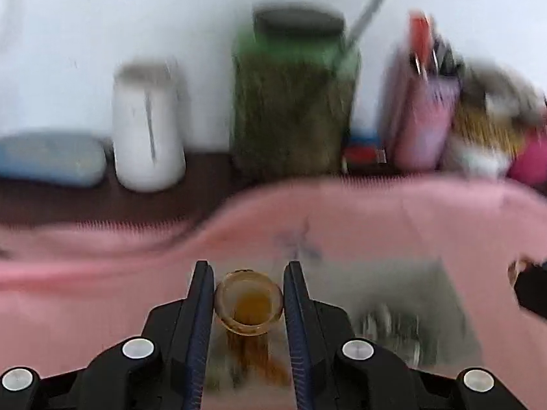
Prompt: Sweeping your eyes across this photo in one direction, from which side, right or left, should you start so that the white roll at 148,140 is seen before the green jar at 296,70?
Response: left

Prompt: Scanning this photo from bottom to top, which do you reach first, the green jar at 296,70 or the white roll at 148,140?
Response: the white roll

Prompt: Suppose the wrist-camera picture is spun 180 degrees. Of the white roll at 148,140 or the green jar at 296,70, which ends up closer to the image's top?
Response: the white roll

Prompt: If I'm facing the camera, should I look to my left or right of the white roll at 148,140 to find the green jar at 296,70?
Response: left

